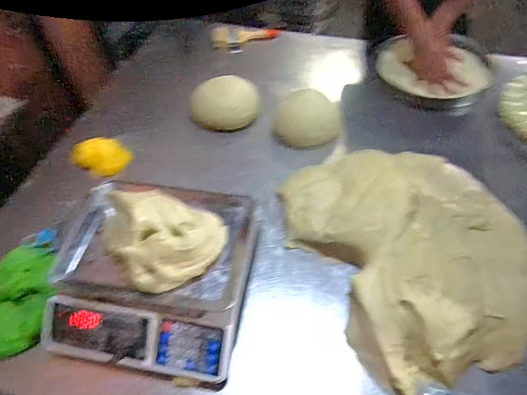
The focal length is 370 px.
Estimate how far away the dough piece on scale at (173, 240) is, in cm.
65.8
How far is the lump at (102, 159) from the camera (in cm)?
97.5
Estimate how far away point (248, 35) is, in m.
1.193
